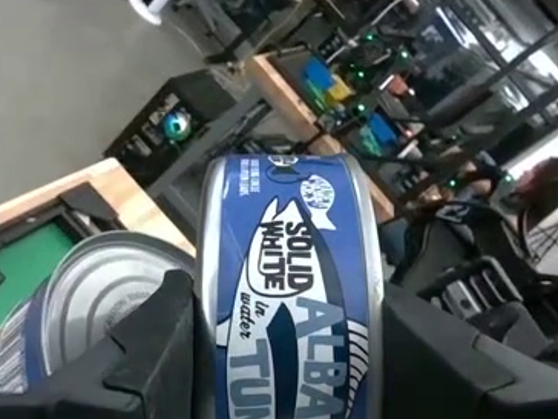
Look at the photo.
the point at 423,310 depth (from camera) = 86 millimetres
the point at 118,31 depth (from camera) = 3138 millimetres
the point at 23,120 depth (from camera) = 1954 millimetres
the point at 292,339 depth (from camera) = 87 millimetres
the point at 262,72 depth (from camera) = 1748 millimetres
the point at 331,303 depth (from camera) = 89 millimetres
